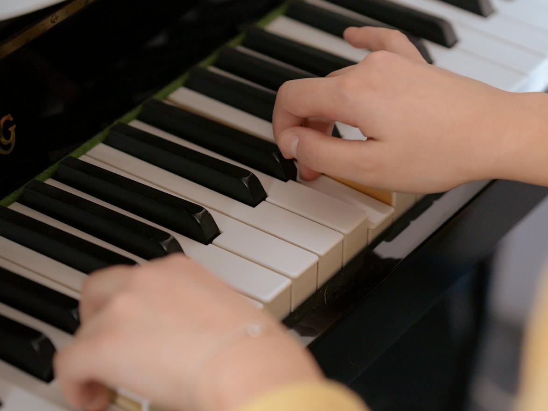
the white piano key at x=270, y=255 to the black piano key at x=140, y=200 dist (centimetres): 7.7
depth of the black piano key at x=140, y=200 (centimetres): 79.8
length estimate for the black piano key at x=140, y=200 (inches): 3.5
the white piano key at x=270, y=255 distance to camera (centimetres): 77.8
